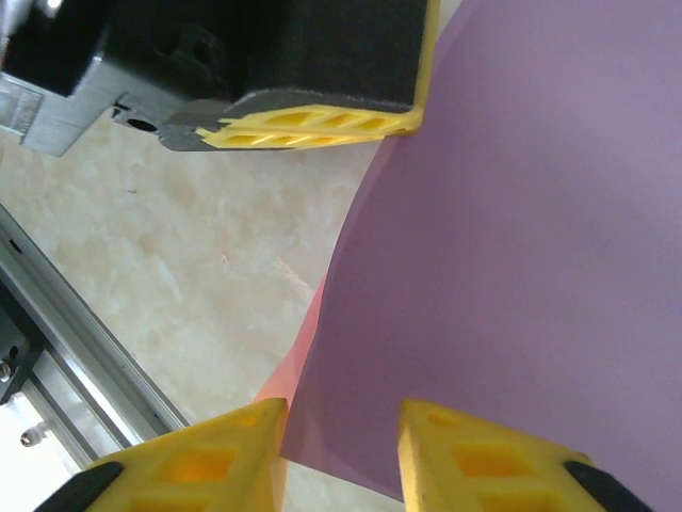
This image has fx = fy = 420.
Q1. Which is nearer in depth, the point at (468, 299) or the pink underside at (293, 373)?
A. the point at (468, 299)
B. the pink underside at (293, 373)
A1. A

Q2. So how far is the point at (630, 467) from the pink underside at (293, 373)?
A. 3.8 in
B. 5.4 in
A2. B

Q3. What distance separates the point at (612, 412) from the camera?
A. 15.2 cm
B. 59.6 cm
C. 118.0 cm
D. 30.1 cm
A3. A

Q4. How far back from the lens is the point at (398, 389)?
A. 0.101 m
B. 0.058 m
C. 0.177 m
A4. C

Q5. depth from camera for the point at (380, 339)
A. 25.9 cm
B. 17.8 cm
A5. B

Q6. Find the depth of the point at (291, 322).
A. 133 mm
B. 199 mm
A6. B

